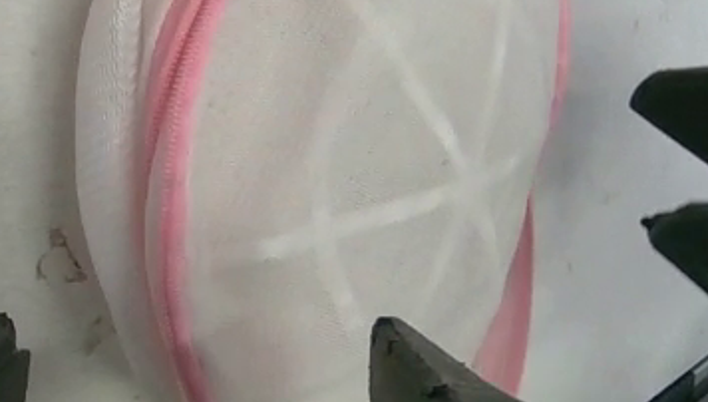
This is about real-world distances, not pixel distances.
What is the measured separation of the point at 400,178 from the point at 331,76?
28 mm

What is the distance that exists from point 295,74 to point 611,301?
302 mm

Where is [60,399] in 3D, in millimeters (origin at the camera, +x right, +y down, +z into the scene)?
(-66, 45, 186)

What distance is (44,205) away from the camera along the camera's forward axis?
0.587 ft

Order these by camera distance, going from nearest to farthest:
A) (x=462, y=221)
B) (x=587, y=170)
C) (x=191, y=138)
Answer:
(x=191, y=138)
(x=462, y=221)
(x=587, y=170)

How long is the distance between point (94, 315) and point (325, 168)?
6.5 centimetres

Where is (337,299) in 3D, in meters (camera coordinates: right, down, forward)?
(-0.004, 0.020, 0.177)

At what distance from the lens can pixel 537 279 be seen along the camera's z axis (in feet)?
1.209

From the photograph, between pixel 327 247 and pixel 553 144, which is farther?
pixel 553 144

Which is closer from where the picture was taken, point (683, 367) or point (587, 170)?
point (587, 170)

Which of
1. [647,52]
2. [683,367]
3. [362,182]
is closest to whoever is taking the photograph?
[362,182]

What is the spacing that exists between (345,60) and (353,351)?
6.0 cm

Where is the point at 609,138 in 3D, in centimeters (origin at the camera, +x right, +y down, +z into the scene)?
(11.2, -2.8, 41.0)

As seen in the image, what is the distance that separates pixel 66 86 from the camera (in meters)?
0.181

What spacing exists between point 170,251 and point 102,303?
49 millimetres

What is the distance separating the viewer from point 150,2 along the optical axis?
0.523 feet

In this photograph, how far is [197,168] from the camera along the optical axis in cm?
15.6

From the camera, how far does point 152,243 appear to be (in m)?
0.155

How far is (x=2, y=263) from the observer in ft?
0.565

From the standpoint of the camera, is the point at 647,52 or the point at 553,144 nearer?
the point at 553,144

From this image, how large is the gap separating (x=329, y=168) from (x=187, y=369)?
0.160 ft

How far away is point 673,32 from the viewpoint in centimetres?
46.0

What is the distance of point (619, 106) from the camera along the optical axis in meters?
0.417
